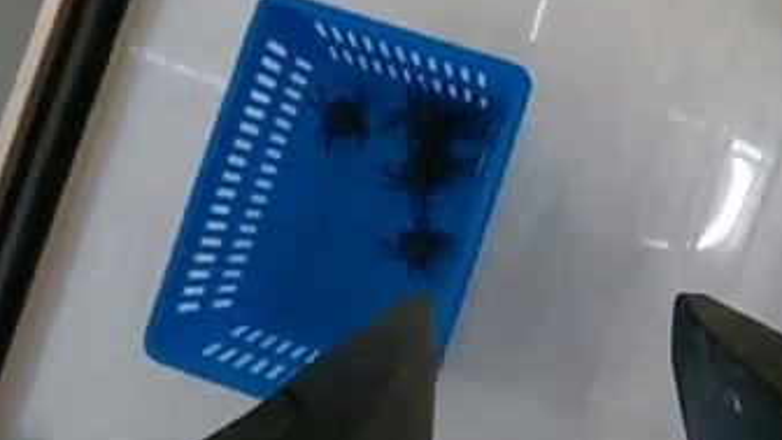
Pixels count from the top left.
[request] Scanning the camera image from right to left, does the spider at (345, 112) show up earlier than the gripper?
A) no
B) yes
[reply] A) no
[request] If a left-to-right scan line sweeps across the photo, does it pass the gripper after or before the spider?
A) before
B) after
[reply] B) after
